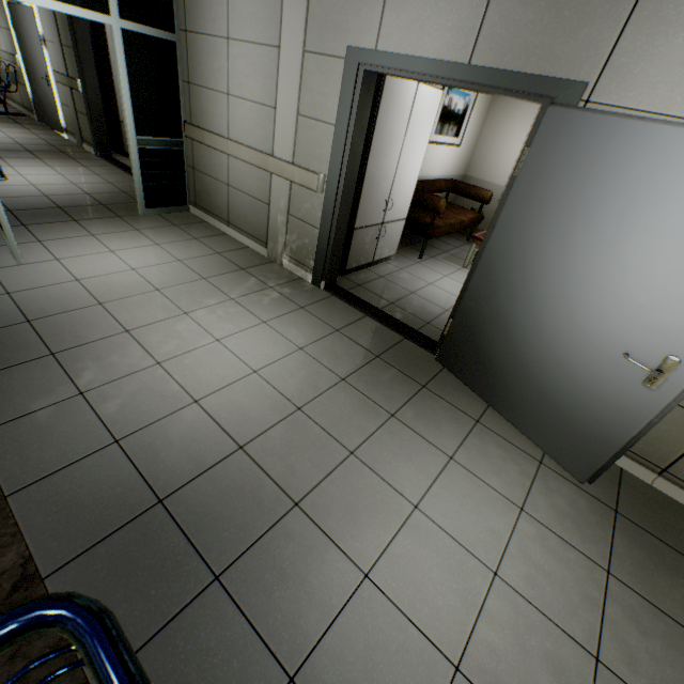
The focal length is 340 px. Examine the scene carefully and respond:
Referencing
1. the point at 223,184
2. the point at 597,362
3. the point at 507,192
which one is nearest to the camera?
the point at 597,362

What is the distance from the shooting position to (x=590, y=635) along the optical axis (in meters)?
1.67

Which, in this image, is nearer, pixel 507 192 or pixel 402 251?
pixel 507 192

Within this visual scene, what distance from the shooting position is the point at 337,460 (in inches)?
86.2

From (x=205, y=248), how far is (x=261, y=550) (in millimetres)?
3668

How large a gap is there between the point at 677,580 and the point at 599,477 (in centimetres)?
65

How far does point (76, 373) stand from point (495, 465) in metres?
2.97

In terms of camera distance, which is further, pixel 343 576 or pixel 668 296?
pixel 668 296

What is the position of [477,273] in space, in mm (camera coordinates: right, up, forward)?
(1068, 544, 2701)

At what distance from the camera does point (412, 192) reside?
15.1 feet

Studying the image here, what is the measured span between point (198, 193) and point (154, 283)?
2.20 m

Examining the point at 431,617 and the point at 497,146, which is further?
the point at 497,146

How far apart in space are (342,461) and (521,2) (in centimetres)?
303

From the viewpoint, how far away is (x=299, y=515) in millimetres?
1863

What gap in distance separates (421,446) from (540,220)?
1.71m

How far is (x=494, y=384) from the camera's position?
277 cm

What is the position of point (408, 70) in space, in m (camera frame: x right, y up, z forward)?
(0.51, 2.06, 2.59)

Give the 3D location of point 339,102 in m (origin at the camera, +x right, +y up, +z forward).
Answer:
(-0.02, 2.13, 3.04)

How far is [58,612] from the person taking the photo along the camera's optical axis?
65 cm

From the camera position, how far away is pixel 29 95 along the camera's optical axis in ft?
26.1

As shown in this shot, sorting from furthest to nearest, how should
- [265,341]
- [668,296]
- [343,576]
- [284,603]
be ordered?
[265,341] > [668,296] > [343,576] > [284,603]

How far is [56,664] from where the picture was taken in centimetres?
126

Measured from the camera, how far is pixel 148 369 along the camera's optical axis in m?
2.50
